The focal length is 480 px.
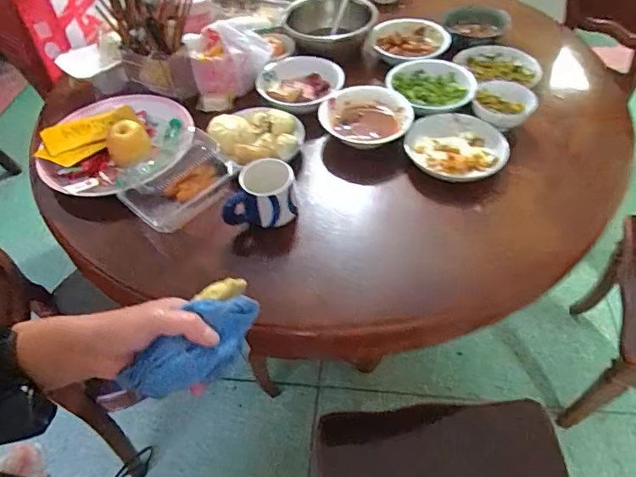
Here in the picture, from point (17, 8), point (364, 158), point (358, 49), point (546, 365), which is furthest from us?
point (546, 365)

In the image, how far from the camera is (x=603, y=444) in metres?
1.337

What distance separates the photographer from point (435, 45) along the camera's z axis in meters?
1.087

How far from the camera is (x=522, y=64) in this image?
104.2 cm

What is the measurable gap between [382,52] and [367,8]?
129 mm

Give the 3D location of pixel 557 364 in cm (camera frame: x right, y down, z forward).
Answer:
(72.6, 38.2, 144.6)

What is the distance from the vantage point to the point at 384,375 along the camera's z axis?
4.655ft

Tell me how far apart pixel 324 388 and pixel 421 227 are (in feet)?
2.511

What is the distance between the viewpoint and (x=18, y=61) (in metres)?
1.273

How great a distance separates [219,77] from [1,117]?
4.966 ft

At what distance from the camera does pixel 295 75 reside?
103.3 cm

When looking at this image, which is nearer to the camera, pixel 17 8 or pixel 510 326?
pixel 17 8

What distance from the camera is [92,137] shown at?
90.1 cm

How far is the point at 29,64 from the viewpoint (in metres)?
1.267

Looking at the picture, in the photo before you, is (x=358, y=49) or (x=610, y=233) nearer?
(x=358, y=49)

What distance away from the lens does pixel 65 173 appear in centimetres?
87.6

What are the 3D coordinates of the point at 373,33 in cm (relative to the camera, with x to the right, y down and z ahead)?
(12.7, -46.7, 108.7)

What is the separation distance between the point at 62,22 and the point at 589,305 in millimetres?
1652

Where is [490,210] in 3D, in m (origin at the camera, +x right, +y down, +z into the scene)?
(0.297, -0.047, 0.820)

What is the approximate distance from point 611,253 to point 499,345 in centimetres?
42.8

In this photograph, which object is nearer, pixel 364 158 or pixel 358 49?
pixel 364 158

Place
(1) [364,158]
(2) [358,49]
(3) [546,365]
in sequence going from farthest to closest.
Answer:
1. (3) [546,365]
2. (2) [358,49]
3. (1) [364,158]

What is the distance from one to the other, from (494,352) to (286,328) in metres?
1.027
